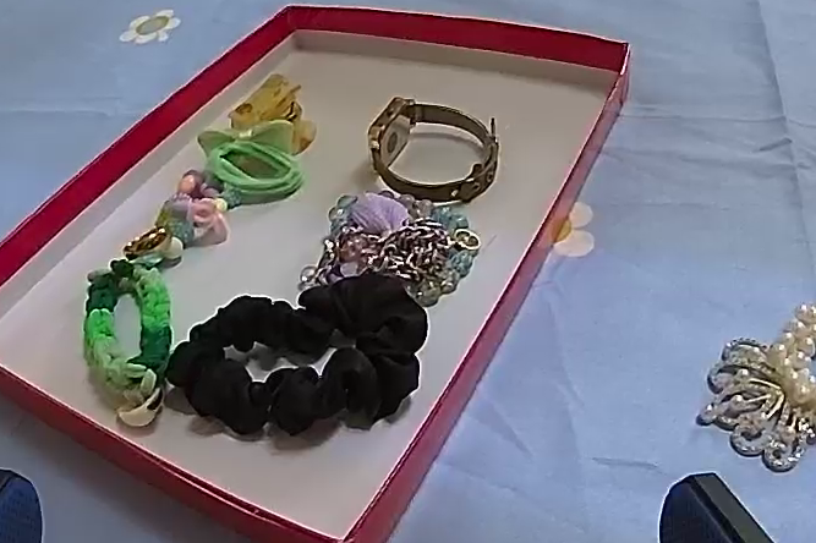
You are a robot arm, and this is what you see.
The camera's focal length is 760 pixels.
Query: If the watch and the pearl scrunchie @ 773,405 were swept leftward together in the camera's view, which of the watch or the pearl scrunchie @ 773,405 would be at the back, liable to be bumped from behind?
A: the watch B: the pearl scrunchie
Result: B: the pearl scrunchie
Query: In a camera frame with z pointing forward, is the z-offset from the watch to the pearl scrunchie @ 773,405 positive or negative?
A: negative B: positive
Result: A: negative
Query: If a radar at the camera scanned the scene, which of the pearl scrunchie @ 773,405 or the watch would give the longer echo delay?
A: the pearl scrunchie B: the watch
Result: B: the watch
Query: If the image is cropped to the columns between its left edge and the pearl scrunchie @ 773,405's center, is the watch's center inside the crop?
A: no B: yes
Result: B: yes
